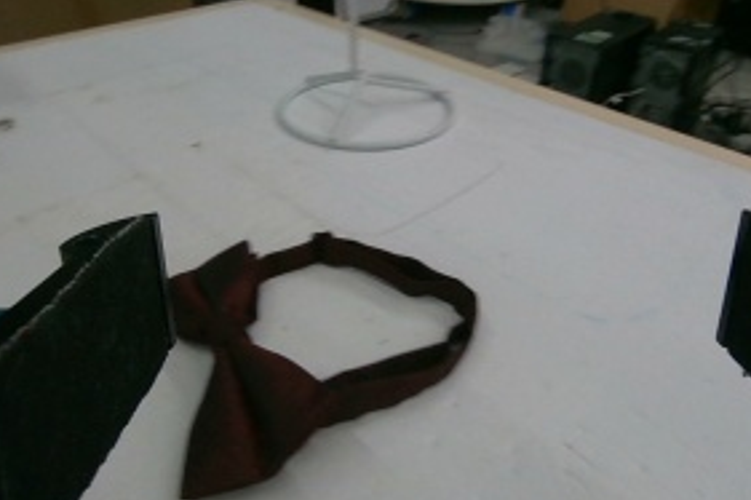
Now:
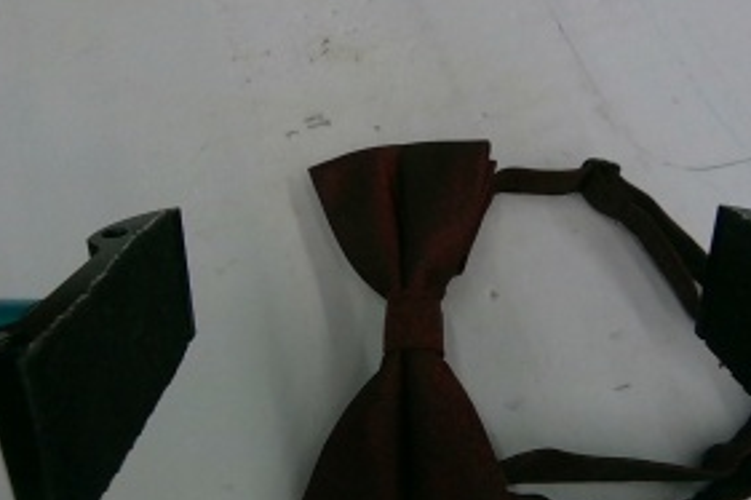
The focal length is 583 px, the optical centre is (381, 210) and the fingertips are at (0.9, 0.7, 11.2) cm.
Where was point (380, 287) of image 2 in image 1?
[204, 335]
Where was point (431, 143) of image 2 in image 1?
[212, 259]
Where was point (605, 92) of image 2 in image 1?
[317, 215]
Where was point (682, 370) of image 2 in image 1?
[416, 322]
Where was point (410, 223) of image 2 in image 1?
[211, 296]
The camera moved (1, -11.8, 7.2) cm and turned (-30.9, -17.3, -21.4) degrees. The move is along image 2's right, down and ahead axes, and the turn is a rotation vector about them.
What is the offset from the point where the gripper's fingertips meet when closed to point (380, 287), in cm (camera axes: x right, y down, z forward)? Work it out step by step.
Same point in image 1: (204, 335)
Lens distortion: small
With the camera's turn undone = (204, 335) rotated by (30.9, 17.3, 21.4) degrees = (408, -24)
Parallax in y = -24 - 287 = -311 px
Pixels from centre = -24 - 210 = -234 px
Depth = (focal length · move down - pixels from centre · move ahead) / parallax = (583 · (-11.8) - (-234) · 7.2) / (-311) = (-6879.4 - (-1684.8)) / (-311) = -5194.6 / (-311) = 16.7 cm
Right of the camera = (x - centre x) · depth / focal length = (380 - 381) · 16.7 / 583 = 0.0 cm
Down from the camera = (y - centre y) · depth / focal length = (287 - 210) · 16.7 / 583 = 2.2 cm
Offset = (right, down, depth) - fingertips = (0.0, 2.2, 16.7) - (0.9, 0.7, 11.2) = (-0.9, 1.5, 5.5) cm
Between the fingers? no
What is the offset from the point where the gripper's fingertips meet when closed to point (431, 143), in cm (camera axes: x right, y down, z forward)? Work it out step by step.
Same point in image 1: (212, 259)
Lens distortion: small
With the camera's turn undone = (212, 259) rotated by (30.9, 17.3, 21.4) degrees = (440, -105)
Parallax in y = -105 - 143 = -248 px
Pixels from centre = -105 - 210 = -315 px
Depth = (focal length · move down - pixels from centre · move ahead) / parallax = (583 · (-11.8) - (-315) · 7.2) / (-248) = (-6879.4 - (-2268)) / (-248) = -4611.4 / (-248) = 18.6 cm
Right of the camera = (x - centre x) · depth / focal length = (431 - 381) · 18.6 / 583 = 1.6 cm
Down from the camera = (y - centre y) · depth / focal length = (143 - 210) · 18.6 / 583 = -2.1 cm
Offset = (right, down, depth) - fingertips = (1.6, -2.1, 18.6) - (0.9, 0.7, 11.2) = (0.7, -2.8, 7.4) cm
Between the fingers? no
